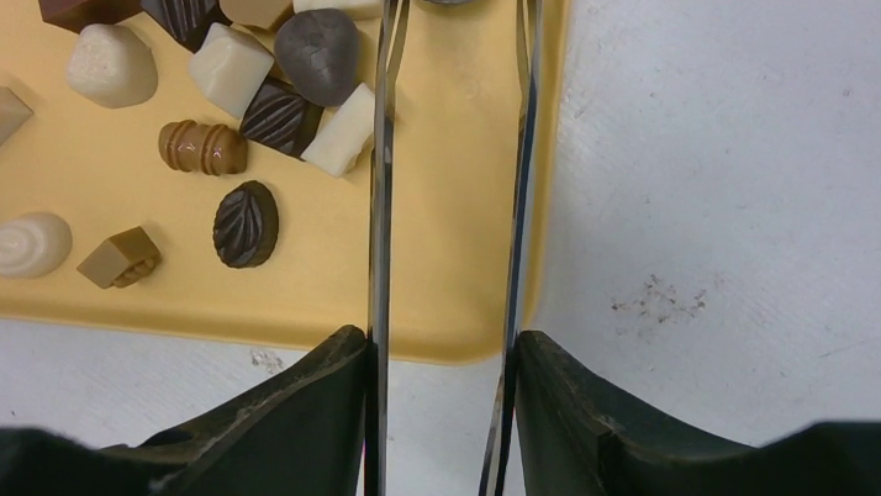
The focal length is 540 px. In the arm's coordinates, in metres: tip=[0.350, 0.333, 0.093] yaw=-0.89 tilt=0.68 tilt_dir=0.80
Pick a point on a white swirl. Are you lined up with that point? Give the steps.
White swirl: at (25, 248)
Where the gripper would land, going straight down: (461, 279)
Error right in the picture ≈ -0.184 m
Error up in the picture ≈ 0.013 m
Picture right, in the arm's axes = (cos(yaw), sin(yaw)) = (cos(-0.89), sin(-0.89)) = (0.629, -0.777)
Picture up, in the arm's axes = (-sin(yaw), cos(yaw)) = (0.777, 0.629)
Move = error right × picture right + error up × picture up = -0.184 × (0.629, -0.777) + 0.013 × (0.777, 0.629) = (-0.106, 0.151) m
Goal = tip + move = (0.350, 0.333) + (-0.106, 0.151) = (0.244, 0.484) m
Distance to move = √((-0.106)² + 0.151²) = 0.184 m
Lined up (within 0.02 m)? 0.184 ≥ 0.02, so no
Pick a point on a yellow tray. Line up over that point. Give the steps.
Yellow tray: at (79, 168)
Where the gripper would land, going straight down: (461, 279)
Error right in the picture ≈ -0.165 m
Error up in the picture ≈ 0.046 m
Picture right, in the arm's axes = (cos(yaw), sin(yaw)) = (cos(-0.89), sin(-0.89)) = (0.629, -0.777)
Picture up, in the arm's axes = (-sin(yaw), cos(yaw)) = (0.777, 0.629)
Move = error right × picture right + error up × picture up = -0.165 × (0.629, -0.777) + 0.046 × (0.777, 0.629) = (-0.068, 0.157) m
Goal = tip + move = (0.350, 0.333) + (-0.068, 0.157) = (0.282, 0.490) m
Distance to move = √((-0.068)² + 0.157²) = 0.171 m
Already lined up (within 0.02 m)? 0.171 ≥ 0.02, so no
